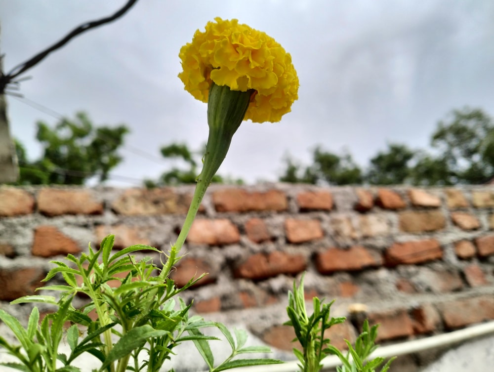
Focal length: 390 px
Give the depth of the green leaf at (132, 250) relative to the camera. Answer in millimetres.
237 millimetres.
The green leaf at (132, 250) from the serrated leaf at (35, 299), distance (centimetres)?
6.0 centimetres.
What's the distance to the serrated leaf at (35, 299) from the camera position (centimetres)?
22.6 centimetres.
